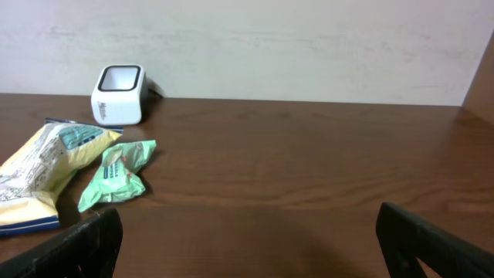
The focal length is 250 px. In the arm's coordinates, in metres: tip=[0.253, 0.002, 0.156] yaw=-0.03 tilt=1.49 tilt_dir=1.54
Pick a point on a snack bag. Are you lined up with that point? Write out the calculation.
Snack bag: pixel (38, 177)
Spot straight below the gripper: below the picture
Error right in the picture ≈ -0.232 m
Error up in the picture ≈ 0.155 m
Picture right, in the arm's axes = (cos(yaw), sin(yaw)) = (cos(-0.03), sin(-0.03)) = (1.000, -0.030)
Picture up, in the arm's axes = (-sin(yaw), cos(yaw)) = (0.030, 1.000)
Move = error right × picture right + error up × picture up = -0.232 × (1.000, -0.030) + 0.155 × (0.030, 1.000) = (-0.227, 0.162) m
New position = tip + move = (0.253, 0.002) + (-0.227, 0.162) = (0.026, 0.164) m
Distance to move = √((-0.227)² + 0.162²) = 0.279 m
Lined up (within 0.02 m)? 0.279 ≥ 0.02, so no
